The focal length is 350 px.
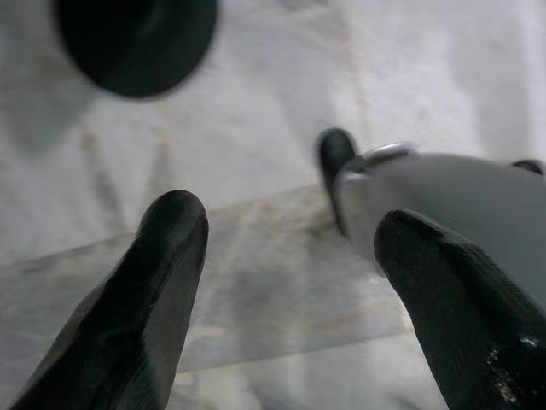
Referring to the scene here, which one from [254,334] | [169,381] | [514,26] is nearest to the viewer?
[169,381]

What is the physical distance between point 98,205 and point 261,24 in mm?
445

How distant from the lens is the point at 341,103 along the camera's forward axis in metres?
0.58

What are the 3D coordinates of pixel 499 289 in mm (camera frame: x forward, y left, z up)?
(63, -41, -15)

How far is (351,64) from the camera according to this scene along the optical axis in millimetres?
568

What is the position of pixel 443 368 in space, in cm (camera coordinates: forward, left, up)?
(7.3, -3.5, -3.4)

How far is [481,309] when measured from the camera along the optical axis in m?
0.06

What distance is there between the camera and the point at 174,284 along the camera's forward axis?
0.07 metres

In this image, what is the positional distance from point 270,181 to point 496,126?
1.255 feet

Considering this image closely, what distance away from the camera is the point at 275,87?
0.58 m

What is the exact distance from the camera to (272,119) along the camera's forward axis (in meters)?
0.59

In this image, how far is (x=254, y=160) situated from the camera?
609 mm

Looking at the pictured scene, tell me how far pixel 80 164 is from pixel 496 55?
74.9cm

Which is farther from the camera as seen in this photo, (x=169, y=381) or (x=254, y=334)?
(x=254, y=334)

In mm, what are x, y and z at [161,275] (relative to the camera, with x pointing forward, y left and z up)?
(65, 22, -13)

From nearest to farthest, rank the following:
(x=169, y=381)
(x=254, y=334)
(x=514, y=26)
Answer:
(x=169, y=381), (x=514, y=26), (x=254, y=334)

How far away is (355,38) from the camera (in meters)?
0.56

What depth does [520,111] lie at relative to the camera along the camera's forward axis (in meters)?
0.55

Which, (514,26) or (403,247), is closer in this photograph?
(403,247)

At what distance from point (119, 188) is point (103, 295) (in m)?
0.65

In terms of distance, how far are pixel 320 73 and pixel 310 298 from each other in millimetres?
396

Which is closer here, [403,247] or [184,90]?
[403,247]

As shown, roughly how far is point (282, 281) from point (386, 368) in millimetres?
253
